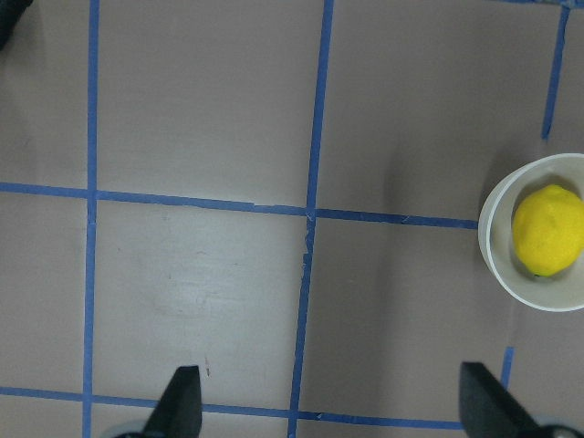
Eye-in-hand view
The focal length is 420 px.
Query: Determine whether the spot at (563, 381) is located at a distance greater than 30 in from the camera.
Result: No
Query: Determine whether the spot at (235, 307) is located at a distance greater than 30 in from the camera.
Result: No
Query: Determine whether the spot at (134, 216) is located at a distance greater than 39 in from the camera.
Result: No
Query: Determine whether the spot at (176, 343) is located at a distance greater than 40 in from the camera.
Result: No
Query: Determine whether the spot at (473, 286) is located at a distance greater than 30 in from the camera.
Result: No
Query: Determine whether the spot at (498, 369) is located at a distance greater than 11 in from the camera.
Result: Yes
